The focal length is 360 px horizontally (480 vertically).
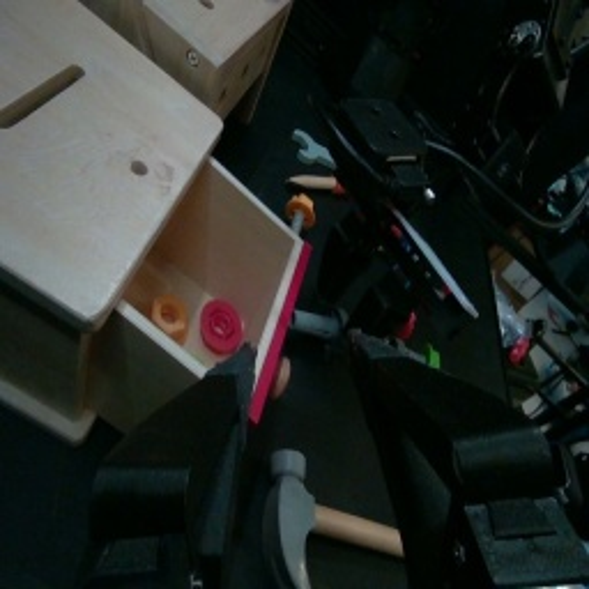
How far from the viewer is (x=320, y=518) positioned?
0.832 ft

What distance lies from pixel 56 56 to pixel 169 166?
7.9 cm

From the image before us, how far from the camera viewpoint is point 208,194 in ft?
0.84

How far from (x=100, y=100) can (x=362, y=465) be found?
0.28 metres

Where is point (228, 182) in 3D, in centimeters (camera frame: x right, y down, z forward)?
(-4.5, -5.9, 24.5)

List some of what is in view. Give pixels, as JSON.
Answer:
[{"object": "open red drawer", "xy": [219, 277]}]

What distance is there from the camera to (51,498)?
0.20 m

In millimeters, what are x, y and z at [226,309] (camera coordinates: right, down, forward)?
(-56, 7, 299)

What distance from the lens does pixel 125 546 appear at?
68 mm

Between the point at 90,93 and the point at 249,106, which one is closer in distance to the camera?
the point at 90,93

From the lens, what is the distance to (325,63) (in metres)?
0.65

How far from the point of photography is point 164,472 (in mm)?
71

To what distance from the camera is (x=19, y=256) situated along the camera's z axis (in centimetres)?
13.8

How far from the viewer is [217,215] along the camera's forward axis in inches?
10.35

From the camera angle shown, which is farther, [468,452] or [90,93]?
[90,93]

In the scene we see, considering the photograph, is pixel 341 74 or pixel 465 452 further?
pixel 341 74

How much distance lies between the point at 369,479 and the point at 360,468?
11 millimetres

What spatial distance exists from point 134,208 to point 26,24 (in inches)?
4.34
